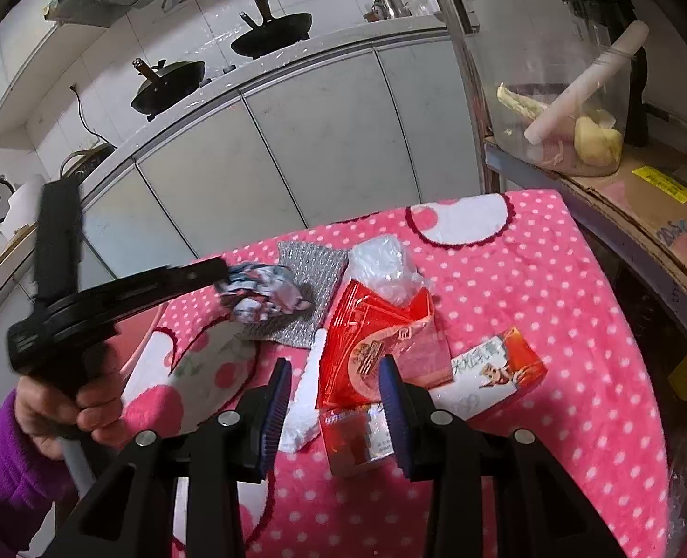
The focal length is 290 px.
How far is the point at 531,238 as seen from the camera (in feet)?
0.751

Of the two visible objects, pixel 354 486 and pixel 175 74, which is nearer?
pixel 354 486

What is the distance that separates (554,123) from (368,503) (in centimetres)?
42.7

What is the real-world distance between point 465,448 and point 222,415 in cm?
7.2

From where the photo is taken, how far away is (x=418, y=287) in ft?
0.649

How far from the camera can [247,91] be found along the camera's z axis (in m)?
0.637

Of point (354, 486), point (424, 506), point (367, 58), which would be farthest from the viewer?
point (367, 58)

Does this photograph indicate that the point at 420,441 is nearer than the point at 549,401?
Yes

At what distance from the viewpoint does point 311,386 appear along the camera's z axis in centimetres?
19.0

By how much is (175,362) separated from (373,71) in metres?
0.833

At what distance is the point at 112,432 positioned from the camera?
0.398 ft

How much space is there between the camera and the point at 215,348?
26.8cm

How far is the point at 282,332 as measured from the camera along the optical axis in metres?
0.242

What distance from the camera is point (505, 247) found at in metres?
0.235

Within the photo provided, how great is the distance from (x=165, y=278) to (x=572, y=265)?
0.305 meters

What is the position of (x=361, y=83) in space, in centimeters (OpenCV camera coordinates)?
(5.7, -55.8, 67.8)

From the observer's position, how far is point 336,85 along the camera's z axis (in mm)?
672

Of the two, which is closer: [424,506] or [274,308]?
[424,506]

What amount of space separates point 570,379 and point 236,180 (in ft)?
2.899

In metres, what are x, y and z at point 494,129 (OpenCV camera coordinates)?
(0.226, -0.224, 0.342)

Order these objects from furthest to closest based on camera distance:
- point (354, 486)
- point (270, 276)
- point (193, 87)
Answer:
point (193, 87), point (270, 276), point (354, 486)

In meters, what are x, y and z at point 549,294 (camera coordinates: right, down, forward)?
(0.164, 0.011, 0.185)

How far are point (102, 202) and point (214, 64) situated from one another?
2.586 ft
